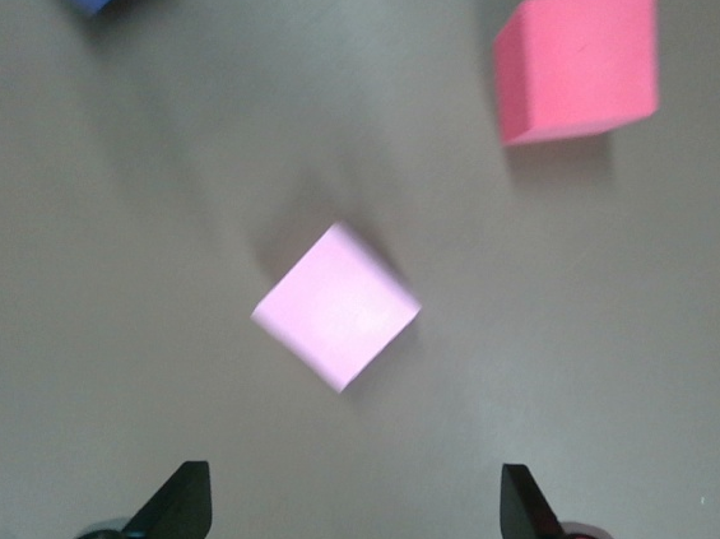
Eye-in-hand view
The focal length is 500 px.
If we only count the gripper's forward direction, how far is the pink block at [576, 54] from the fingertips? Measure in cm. 8.3 centimeters
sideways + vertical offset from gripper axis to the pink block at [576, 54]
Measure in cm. 10.0 centimeters to the right and 17.4 centimeters up
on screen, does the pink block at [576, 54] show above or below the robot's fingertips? above
